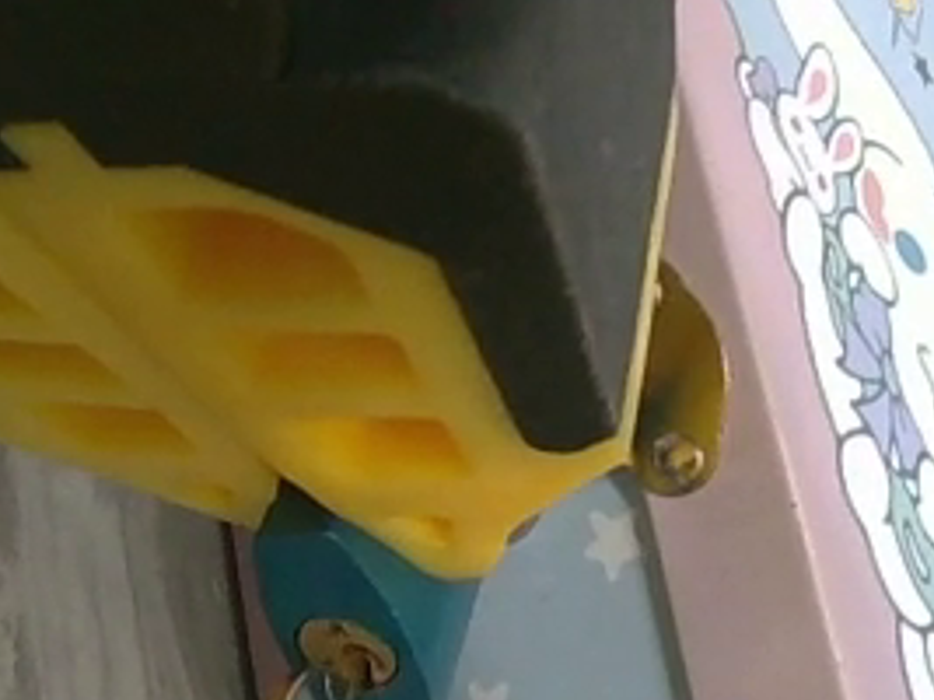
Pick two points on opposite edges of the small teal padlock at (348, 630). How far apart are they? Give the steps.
Actual size ≈ 1.7 cm
Edge pixels: (261, 585), (450, 684)
Apparent size = √((450 − 261)² + (684 − 585)²) = 213 px
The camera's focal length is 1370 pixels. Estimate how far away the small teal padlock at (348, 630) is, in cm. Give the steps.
Distance from the camera = focal length × actual size ÷ apparent size = 1370 × 1.7 ÷ 213 = 10.9 cm
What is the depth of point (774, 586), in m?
0.12
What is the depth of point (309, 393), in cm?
7.8
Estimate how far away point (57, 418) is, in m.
0.09
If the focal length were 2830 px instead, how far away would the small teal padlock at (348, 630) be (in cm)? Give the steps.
Distance from the camera = focal length × actual size ÷ apparent size = 2830 × 1.7 ÷ 213 = 22.6 cm
